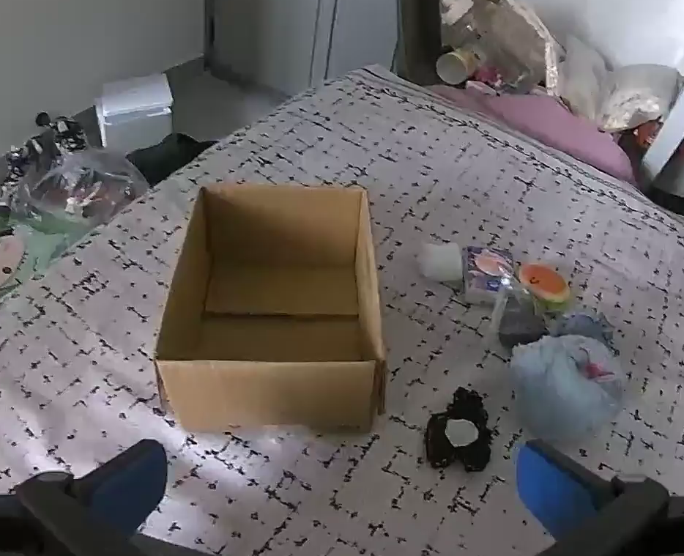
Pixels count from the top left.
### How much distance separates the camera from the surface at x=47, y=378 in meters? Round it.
0.42

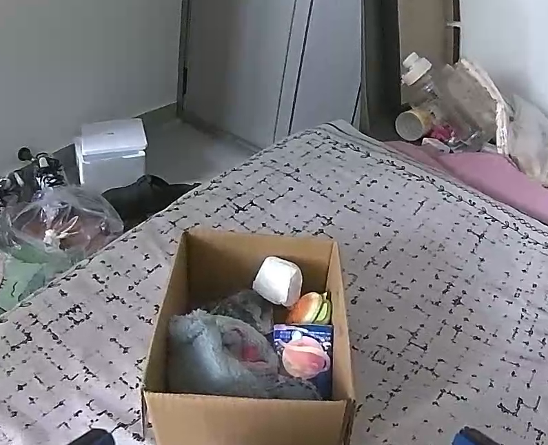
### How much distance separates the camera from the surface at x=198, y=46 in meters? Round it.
1.70

